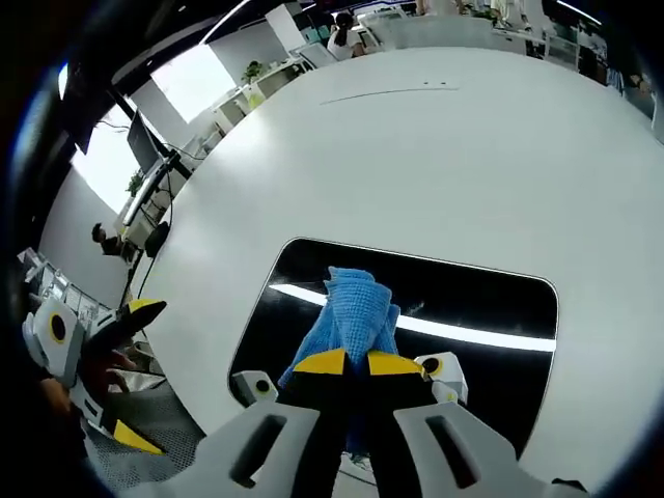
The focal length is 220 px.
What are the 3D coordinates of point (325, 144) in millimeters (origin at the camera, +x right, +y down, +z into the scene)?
(-27, -153, 284)

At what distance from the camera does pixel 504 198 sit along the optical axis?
0.475 ft

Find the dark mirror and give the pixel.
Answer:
(488,311)

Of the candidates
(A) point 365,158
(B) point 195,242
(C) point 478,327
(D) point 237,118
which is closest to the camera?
(C) point 478,327

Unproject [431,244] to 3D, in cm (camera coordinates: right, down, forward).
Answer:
(6.4, -0.5, 15.2)

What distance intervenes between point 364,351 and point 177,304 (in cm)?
29.1

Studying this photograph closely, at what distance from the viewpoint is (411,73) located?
1.213ft

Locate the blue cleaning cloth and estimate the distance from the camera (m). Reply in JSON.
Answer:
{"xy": [354, 311], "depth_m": 0.103}

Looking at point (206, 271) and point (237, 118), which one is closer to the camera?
point (206, 271)

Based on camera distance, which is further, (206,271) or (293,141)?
(293,141)

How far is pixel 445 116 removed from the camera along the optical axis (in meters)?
0.23

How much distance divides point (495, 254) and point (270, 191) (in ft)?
0.87

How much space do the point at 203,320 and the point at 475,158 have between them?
0.34 m

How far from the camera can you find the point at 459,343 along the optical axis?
10.8 cm

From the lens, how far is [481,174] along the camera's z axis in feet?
0.54

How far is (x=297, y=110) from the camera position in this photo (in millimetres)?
441

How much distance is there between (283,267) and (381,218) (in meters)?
0.10

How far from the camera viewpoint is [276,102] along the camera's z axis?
616mm

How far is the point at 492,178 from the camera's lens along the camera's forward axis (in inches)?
6.24
